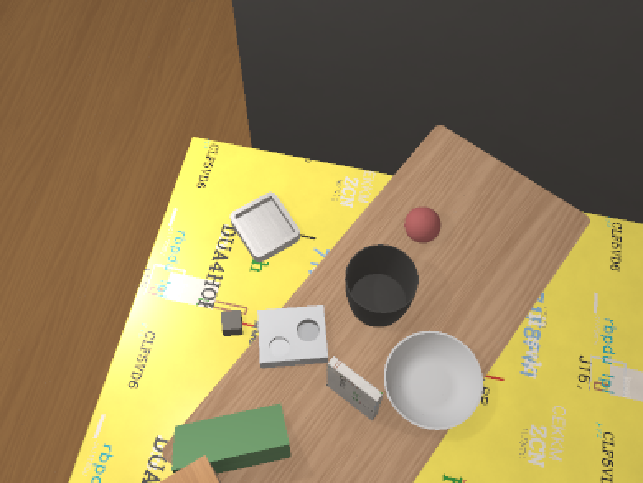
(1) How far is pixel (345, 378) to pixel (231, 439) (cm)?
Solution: 17.1
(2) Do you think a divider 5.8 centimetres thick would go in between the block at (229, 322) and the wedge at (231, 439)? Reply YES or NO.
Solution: YES
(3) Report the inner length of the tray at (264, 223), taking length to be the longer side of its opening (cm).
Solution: 7.6
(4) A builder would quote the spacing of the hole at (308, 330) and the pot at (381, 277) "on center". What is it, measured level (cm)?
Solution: 11.9
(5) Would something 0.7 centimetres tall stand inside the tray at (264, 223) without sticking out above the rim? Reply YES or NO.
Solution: YES
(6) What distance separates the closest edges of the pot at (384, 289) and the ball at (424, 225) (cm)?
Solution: 5.7
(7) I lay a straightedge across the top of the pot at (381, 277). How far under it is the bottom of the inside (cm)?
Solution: 8.4
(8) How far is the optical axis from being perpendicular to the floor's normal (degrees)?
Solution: 65
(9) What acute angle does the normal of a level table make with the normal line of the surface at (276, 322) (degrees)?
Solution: 0
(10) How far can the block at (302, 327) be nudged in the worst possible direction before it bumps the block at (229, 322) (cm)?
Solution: 2.4
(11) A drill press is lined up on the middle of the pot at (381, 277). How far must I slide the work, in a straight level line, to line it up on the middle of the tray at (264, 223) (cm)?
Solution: 21.0
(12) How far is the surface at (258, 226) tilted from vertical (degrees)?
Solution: 90
